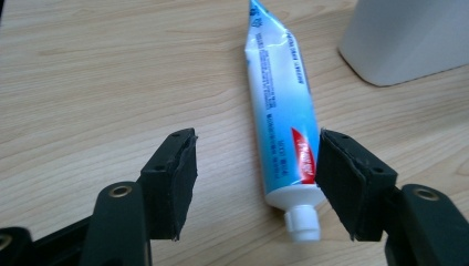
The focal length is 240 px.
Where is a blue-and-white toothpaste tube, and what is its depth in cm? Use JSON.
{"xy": [287, 130], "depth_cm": 14.8}
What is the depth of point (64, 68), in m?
0.214
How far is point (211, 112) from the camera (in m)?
0.197
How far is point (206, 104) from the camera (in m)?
0.200
